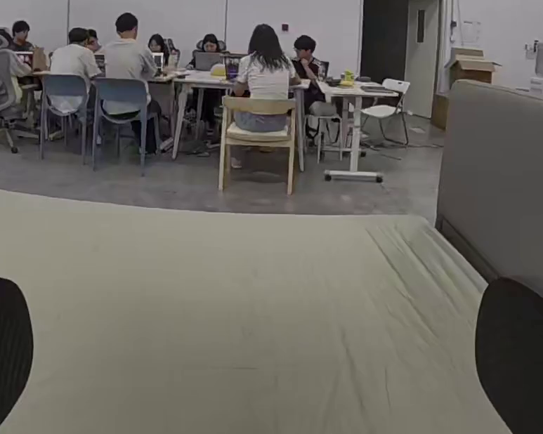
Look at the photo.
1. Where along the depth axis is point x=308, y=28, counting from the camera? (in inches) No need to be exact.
approximately 212 in
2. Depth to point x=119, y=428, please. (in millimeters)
approximately 596 mm
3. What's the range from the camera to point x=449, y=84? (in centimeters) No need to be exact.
approximately 565 cm
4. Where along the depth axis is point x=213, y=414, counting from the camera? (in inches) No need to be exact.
approximately 26 in
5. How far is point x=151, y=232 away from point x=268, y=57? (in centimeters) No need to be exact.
approximately 196 cm
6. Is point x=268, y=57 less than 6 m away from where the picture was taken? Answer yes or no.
yes
